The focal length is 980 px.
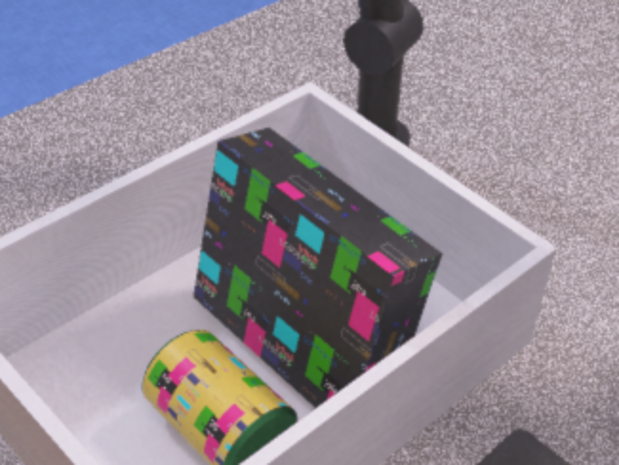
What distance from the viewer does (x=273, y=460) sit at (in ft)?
2.112

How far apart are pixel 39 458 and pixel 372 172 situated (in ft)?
1.289

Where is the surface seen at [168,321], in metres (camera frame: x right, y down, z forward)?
(-0.126, 0.080, 0.883)

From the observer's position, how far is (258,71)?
117.0 cm

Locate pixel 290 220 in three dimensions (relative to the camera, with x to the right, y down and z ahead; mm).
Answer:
(-14, -9, 757)

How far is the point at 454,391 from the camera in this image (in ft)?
2.648

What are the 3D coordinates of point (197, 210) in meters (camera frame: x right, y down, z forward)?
(-0.104, -0.020, 0.920)

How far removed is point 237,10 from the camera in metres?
2.560

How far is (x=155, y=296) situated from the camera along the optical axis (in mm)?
904

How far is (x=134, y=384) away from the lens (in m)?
0.832

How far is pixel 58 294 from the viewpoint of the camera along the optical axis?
852 mm

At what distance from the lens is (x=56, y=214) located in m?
0.810

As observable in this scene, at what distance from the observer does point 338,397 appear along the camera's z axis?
68.0 cm
